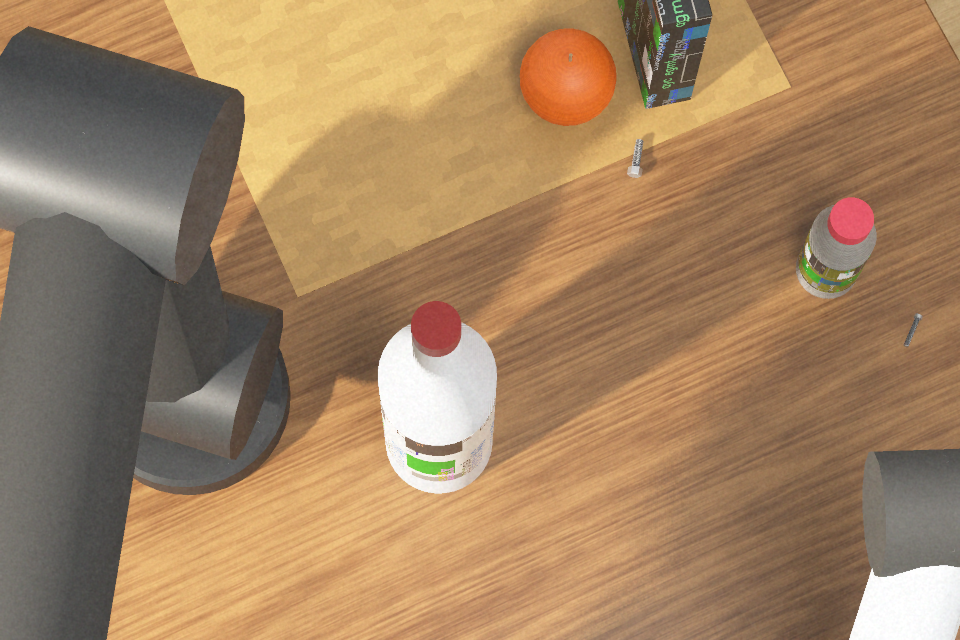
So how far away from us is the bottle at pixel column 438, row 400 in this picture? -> roughly 1.50 m
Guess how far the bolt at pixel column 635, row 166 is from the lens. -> roughly 1.77 m
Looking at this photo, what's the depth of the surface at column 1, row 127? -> roughly 1.22 m
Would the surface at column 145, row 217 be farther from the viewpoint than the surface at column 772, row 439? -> no
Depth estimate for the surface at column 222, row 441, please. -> roughly 1.58 m
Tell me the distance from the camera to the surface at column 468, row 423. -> roughly 1.53 m
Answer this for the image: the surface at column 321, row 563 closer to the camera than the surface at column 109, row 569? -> no
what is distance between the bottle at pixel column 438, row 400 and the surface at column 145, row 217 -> roughly 0.33 m
